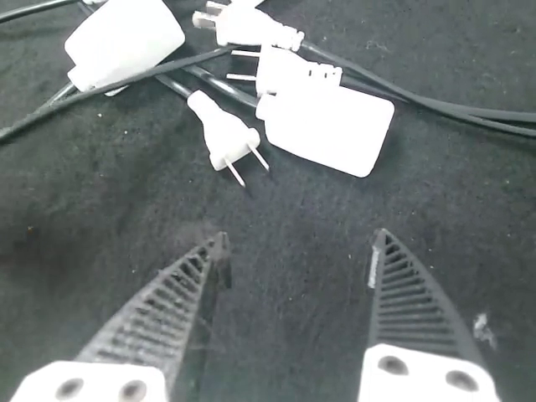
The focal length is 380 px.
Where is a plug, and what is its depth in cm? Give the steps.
Pixel: (229, 138)
Opposite edges: (206, 144), (248, 127)
Size in pixels = √((248 - 206)² + (144 - 127)²) = 45 px
Real size ≈ 2.0 cm
Distance from the camera = focal length × real size / size in pixels = 380 × 2.0 / 45 = 16.9 cm
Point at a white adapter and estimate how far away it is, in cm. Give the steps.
Pixel: (332, 126)
Opposite edges: (260, 99), (382, 142)
Size in pixels = √((382 - 260)² + (142 - 99)²) = 129 px
Real size ≈ 5.7 cm
Distance from the camera = focal length × real size / size in pixels = 380 × 5.7 / 129 = 16.8 cm
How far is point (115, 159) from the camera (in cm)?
18.2
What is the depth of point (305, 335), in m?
0.155
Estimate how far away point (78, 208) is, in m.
0.176
